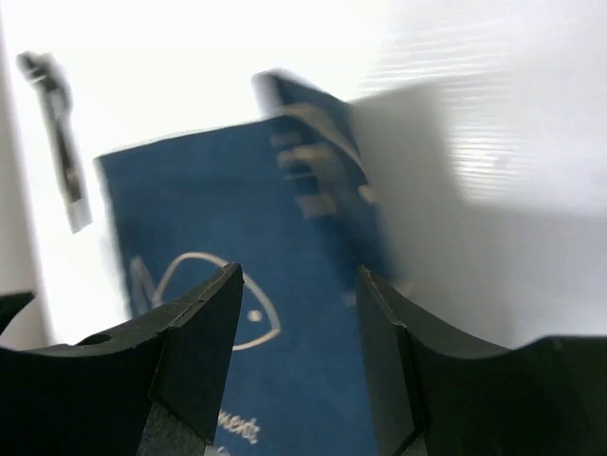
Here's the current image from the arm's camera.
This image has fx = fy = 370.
Which would the camera see as farther away: pixel (408, 80) or pixel (314, 67)?
Answer: Pixel (314, 67).
What's the distance from my viewpoint to pixel (585, 250)?
Answer: 0.197m.
How far into the scene is pixel (182, 302), counting from the camera?
Answer: 0.103m.
please estimate depth for pixel (114, 126)
Answer: 0.445m.
Looking at this photo, is pixel (520, 418) or pixel (377, 252) farther from where the picture was taken?
Answer: Pixel (377, 252).
Can you estimate how far pixel (114, 126) is from pixel (520, 418)?
Answer: 0.502m.
